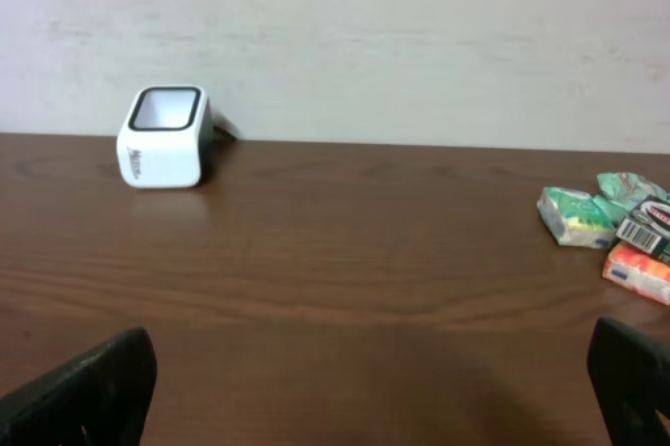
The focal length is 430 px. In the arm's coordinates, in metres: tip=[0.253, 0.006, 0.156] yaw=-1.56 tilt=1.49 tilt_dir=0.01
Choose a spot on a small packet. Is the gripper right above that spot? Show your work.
Small packet: at (576, 221)
Where the gripper would land: below the picture
Gap right in the picture ≈ 0.201 m
Gap up in the picture ≈ 0.285 m
Picture right, in the arm's axes = (cos(yaw), sin(yaw)) = (cos(-1.56), sin(-1.56)) = (0.011, -1.000)
Picture up, in the arm's axes = (-sin(yaw), cos(yaw)) = (1.000, 0.011)
Move = gap right × picture right + gap up × picture up = 0.201 × (0.011, -1.000) + 0.285 × (1.000, 0.011) = (0.287, -0.198) m
New position = tip + move = (0.253, 0.006) + (0.287, -0.198) = (0.540, -0.192) m
Length of the move = √(0.287² + (-0.198)²) = 0.349 m
Lined up (within 0.02 m)? 0.349 ≥ 0.02, so no
